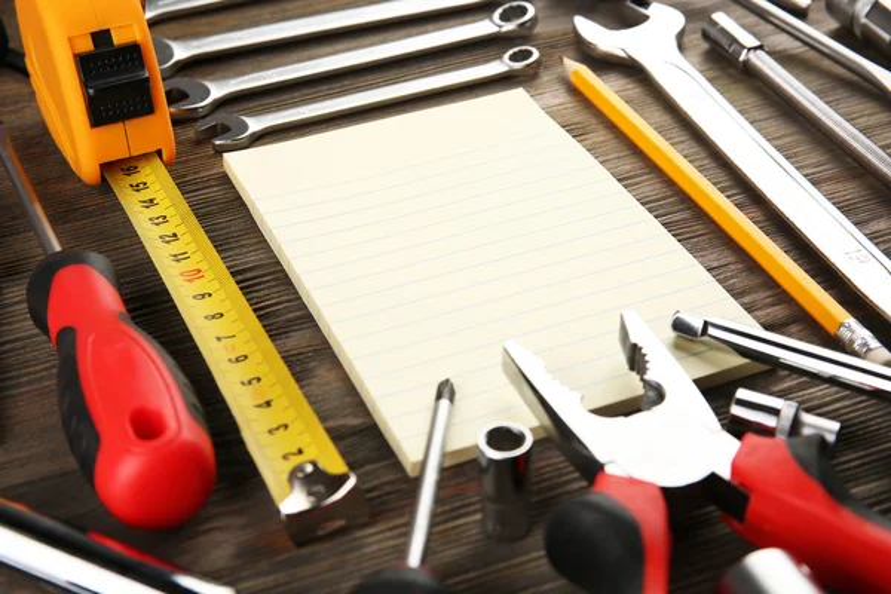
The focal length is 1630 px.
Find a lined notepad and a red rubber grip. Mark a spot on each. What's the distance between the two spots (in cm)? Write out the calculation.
Lined notepad: at (471, 260), depth ≈ 54.9 cm
Red rubber grip: at (123, 398), depth ≈ 45.6 cm
Difference across the image ≈ 10.7 cm
Depth difference = 54.9 − 45.6 = 9.3 cm
Distance = √(difference across the image² + depth difference²) = √(10.7² + 9.3²) = 14.2 cm
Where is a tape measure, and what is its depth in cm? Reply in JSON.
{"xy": [239, 358], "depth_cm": 51.1}
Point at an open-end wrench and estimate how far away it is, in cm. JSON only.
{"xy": [364, 100], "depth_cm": 63.3}
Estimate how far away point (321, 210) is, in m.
0.57
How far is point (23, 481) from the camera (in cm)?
48.4
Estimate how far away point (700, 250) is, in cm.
56.1
